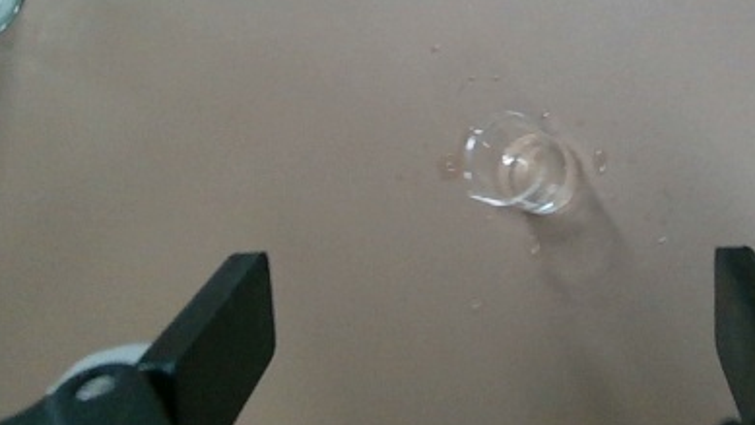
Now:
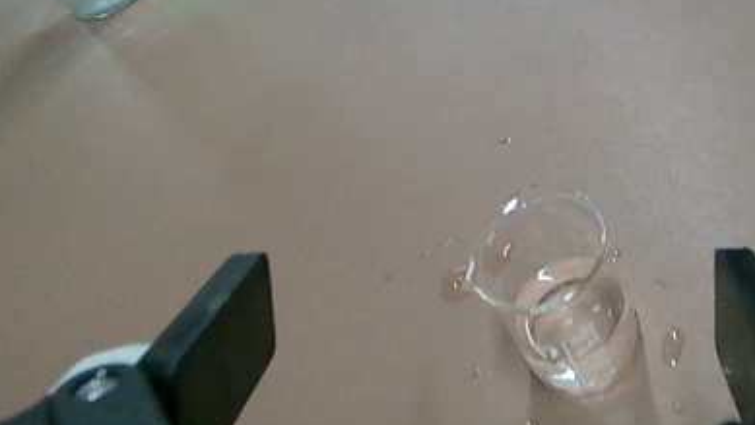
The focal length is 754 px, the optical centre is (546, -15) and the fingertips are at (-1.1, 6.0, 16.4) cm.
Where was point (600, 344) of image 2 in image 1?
[560, 185]
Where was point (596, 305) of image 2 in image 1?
[546, 154]
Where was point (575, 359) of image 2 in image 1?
[549, 197]
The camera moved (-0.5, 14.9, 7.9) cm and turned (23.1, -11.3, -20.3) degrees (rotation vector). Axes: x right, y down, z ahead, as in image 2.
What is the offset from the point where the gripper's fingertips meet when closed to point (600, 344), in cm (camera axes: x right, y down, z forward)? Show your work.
Match in image 1: (560, 185)
Lens distortion: small
Corrected for the turn = (560, 185) rotated by (-23.1, 11.3, 20.3) degrees = (579, 593)
Parallax in y = 593 - 344 = 249 px
Pixels from centre = 593 - (-15) = 608 px
Depth = (focal length * move down - pixels from centre * move ahead) / parallax = (754 * 14.9 - 608 * 7.9) / 249 = (11234.6 - 4803.2) / 249 = 6431.4 / 249 = 25.8 cm
Right of the camera = (x - centre x) * depth / focal length = (600 - 546) * 25.8 / 754 = 1.8 cm
Down from the camera = (y - centre y) * depth / focal length = (344 - (-15)) * 25.8 / 754 = 12.3 cm
From the fingertips = (right, down, depth) - fingertips = (1.8, 12.3, 25.8) - (-1.1, 6.0, 16.4) = (2.9, 6.3, 9.4) cm
If I closed now, would that point be between the fingertips? no
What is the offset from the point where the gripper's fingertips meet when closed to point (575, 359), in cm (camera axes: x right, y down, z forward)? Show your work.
Match in image 1: (549, 197)
Lens distortion: small
Corrected for the turn = (549, 197) rotated by (-23.1, 11.3, 20.3) degrees = (561, 603)
Parallax in y = 603 - 359 = 244 px
Pixels from centre = 603 - (-15) = 618 px
Depth = (focal length * move down - pixels from centre * move ahead) / parallax = (754 * 14.9 - 618 * 7.9) / 244 = (11234.6 - 4882.2) / 244 = 6352.4 / 244 = 26.0 cm
Right of the camera ≈ 1.0 cm
Down from the camera ≈ 13.1 cm
From the fingertips = (right, down, depth) - fingertips = (1.0, 13.1, 26.0) - (-1.1, 6.0, 16.4) = (2.1, 7.1, 9.6) cm
If I closed now, would that point be between the fingertips? no
